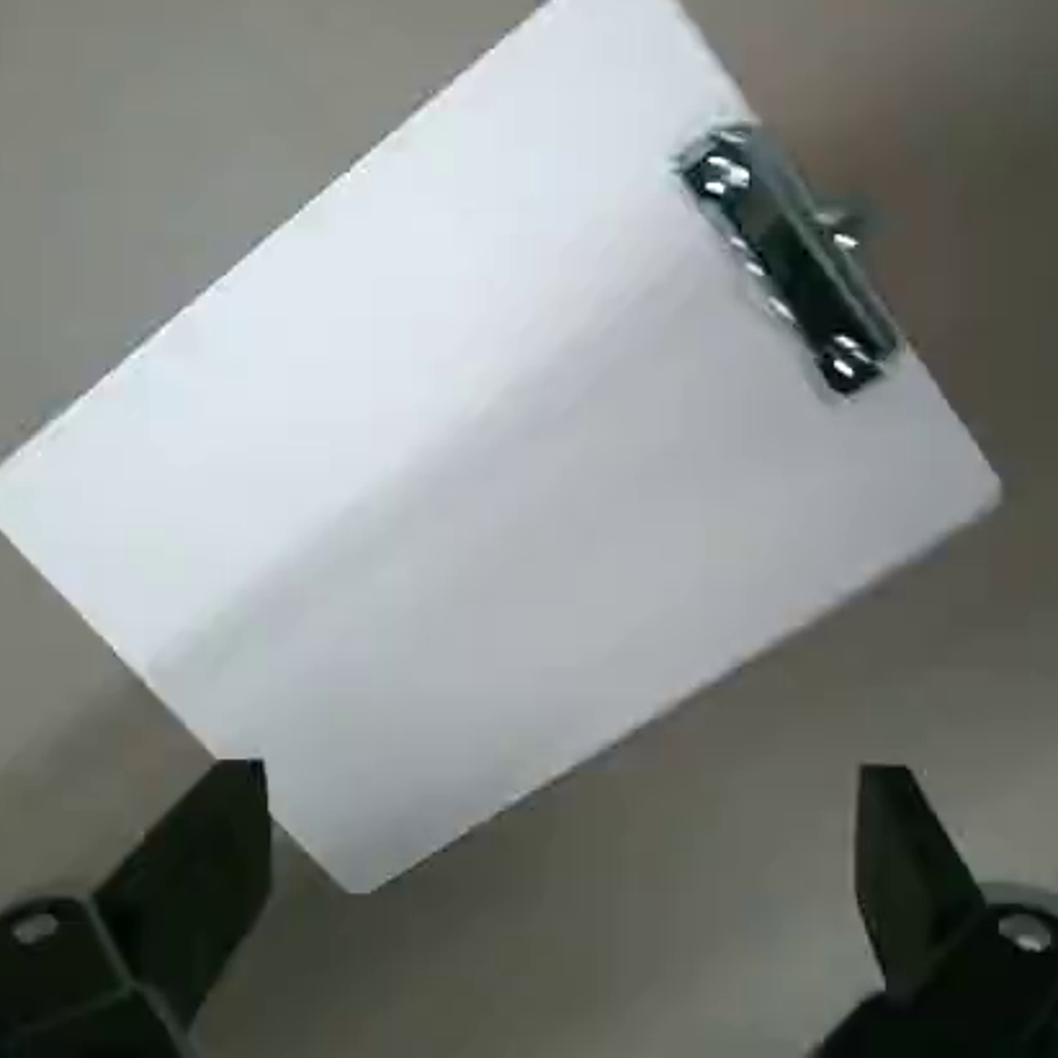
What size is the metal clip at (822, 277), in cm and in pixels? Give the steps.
Real size ≈ 9.5 cm
Endpoints: (722, 130), (883, 366)
Apparent size = √((883 - 722)² + (366 - 130)²) = 286 px
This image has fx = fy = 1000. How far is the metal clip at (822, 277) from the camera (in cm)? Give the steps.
Depth = focal length × real size / apparent size = 1000 × 9.5 / 286 = 33.2 cm
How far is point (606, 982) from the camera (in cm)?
42.4
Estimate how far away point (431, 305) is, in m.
0.342
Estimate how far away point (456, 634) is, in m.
0.379
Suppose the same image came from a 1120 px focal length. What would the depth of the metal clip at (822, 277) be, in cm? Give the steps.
Depth = focal length × real size / apparent size = 1120 × 9.5 / 286 = 37.2 cm
